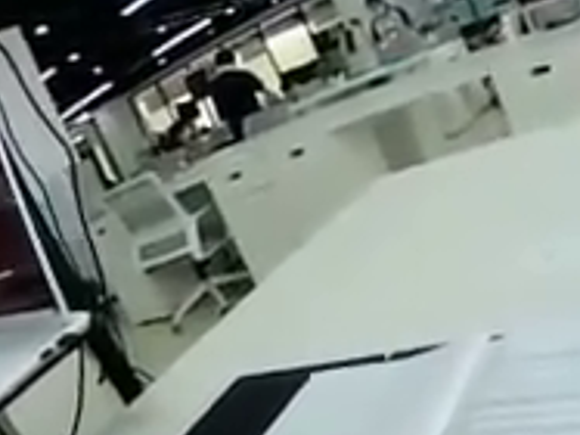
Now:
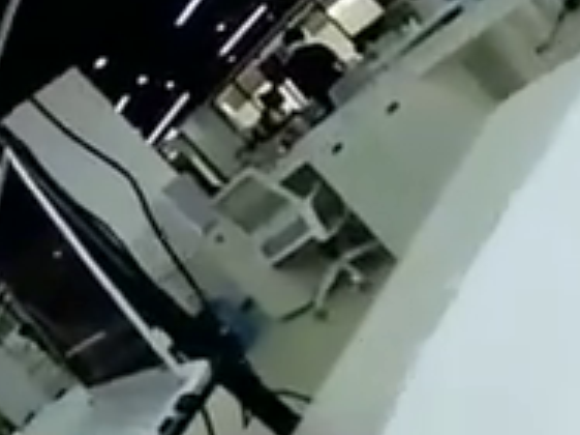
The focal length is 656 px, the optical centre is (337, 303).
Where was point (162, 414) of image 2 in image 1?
[45, 346]
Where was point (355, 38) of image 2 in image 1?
[283, 76]
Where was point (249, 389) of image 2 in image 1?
[110, 357]
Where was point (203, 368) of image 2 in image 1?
[85, 318]
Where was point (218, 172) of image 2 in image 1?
[116, 168]
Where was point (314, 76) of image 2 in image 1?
[234, 100]
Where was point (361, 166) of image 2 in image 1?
[252, 198]
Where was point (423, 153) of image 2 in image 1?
[312, 202]
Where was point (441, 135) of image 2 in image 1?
[331, 188]
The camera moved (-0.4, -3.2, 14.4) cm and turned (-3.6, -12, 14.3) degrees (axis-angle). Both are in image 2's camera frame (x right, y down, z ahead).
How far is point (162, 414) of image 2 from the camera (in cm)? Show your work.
In image 1: (45, 346)
Lens distortion: too large to triangulate
Estimated depth ≈ 51.7 cm
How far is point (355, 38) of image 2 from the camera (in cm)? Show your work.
In image 1: (283, 76)
Lens distortion: too large to triangulate
Estimated depth ≈ 553.4 cm
